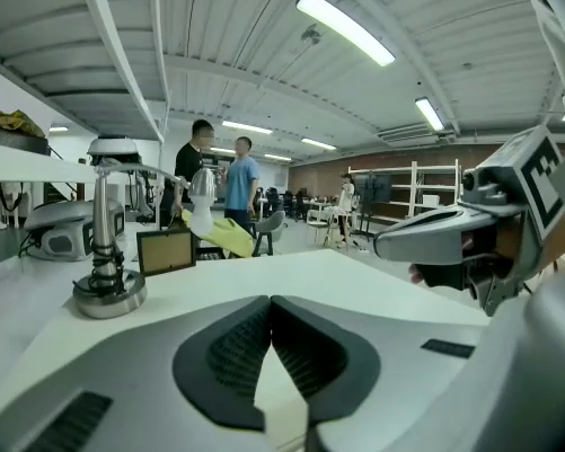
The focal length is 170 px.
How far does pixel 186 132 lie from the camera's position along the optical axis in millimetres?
3892

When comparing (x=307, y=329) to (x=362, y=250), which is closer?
(x=307, y=329)

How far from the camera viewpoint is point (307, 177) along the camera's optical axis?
18.065 feet

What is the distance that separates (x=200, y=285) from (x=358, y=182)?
4.828m

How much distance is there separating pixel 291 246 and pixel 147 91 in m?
3.045

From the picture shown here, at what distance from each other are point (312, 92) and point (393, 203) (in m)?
3.297

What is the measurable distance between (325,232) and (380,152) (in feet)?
9.786

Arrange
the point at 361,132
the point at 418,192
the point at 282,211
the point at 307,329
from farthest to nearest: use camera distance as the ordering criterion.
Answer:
the point at 361,132 > the point at 418,192 > the point at 282,211 > the point at 307,329

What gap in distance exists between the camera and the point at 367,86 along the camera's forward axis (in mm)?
2147

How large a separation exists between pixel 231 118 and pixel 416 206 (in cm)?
515.9

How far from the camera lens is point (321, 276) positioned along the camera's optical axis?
0.475m

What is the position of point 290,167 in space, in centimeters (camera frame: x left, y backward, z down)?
(-30.1, -585.8, -209.9)

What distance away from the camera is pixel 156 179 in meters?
1.230

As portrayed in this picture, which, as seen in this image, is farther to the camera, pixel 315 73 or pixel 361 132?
pixel 361 132

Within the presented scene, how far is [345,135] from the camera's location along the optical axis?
440.2 cm

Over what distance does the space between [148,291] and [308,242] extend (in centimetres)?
328.0

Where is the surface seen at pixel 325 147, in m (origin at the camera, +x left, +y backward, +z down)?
(-1.303, -4.666, -2.317)

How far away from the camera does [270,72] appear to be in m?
2.042

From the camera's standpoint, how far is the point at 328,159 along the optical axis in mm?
5363

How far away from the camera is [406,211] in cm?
388.1

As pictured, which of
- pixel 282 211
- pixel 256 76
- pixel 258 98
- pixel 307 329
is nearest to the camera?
pixel 307 329

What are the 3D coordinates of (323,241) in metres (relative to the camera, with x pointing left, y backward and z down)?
(-0.858, -3.584, 0.339)

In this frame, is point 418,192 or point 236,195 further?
point 418,192
